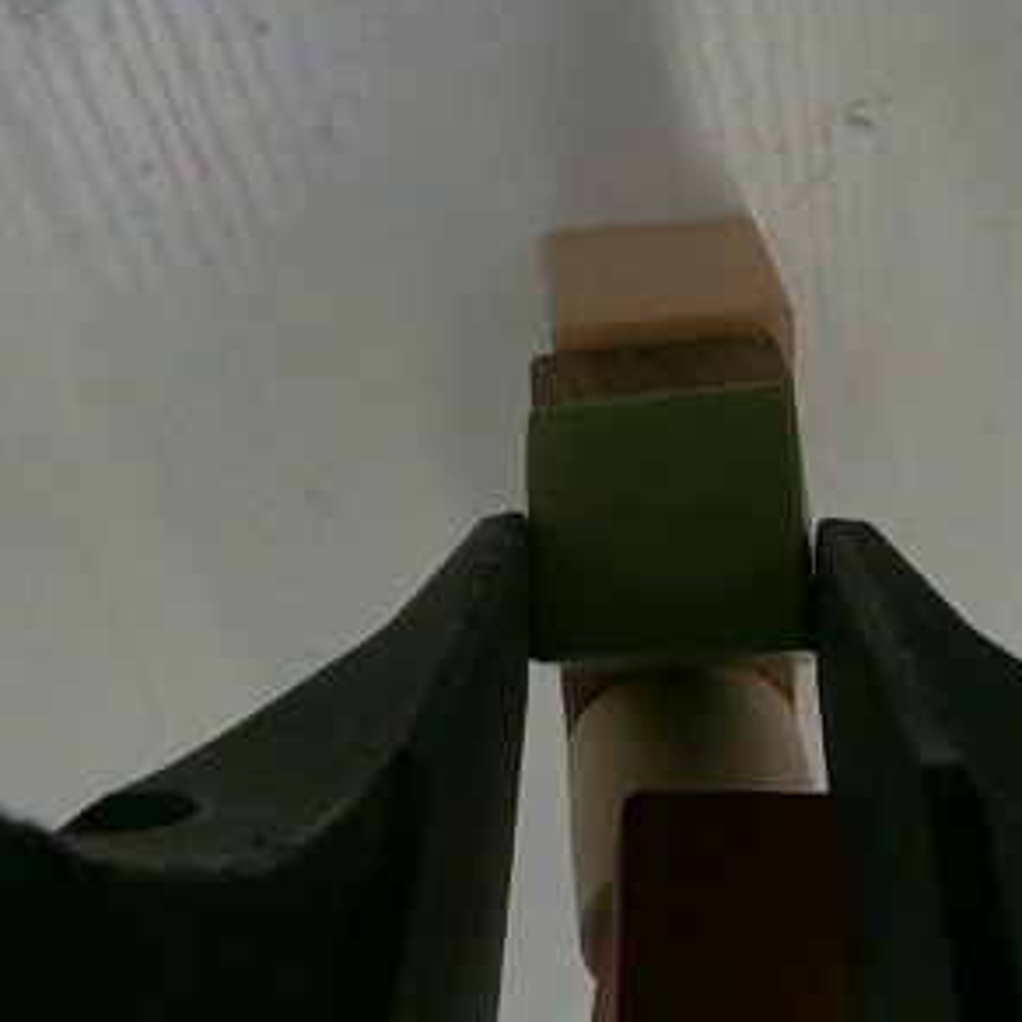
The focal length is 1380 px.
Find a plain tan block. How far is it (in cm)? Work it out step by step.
Location: (635, 285)
Endpoints: (547, 287), (782, 287)
Apparent size = 782 - 547 = 235 px
Real size ≈ 3.0 cm
Distance from the camera = focal length * real size / apparent size = 1380 * 3.0 / 235 = 17.6 cm
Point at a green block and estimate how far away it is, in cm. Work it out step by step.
Location: (663, 495)
Endpoints: (655, 392), (675, 664)
Apparent size = sqrt((675 - 655)^2 + (664 - 392)^2) = 273 px
Real size ≈ 2.8 cm
Distance from the camera = focal length * real size / apparent size = 1380 * 2.8 / 273 = 14.2 cm
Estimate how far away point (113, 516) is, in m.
0.198
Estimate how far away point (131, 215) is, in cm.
17.8
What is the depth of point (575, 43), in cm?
17.6
